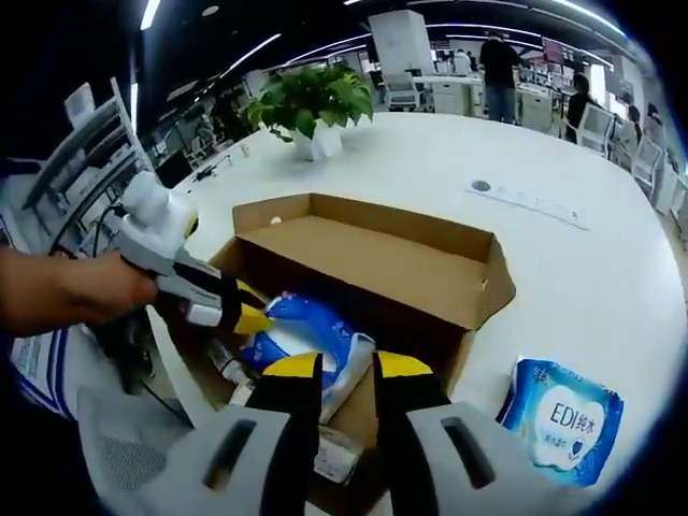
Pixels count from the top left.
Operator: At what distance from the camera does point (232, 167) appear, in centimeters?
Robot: It's about 90.8 cm away.
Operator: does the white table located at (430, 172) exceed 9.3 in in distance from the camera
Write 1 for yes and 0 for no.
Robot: 1
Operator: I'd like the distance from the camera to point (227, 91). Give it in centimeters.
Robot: Maybe 439.3 cm.
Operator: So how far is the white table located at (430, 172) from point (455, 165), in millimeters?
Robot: roughly 73 mm
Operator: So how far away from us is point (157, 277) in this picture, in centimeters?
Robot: I'd estimate 14.4 cm.
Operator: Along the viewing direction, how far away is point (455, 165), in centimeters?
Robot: Looks like 44.7 cm.
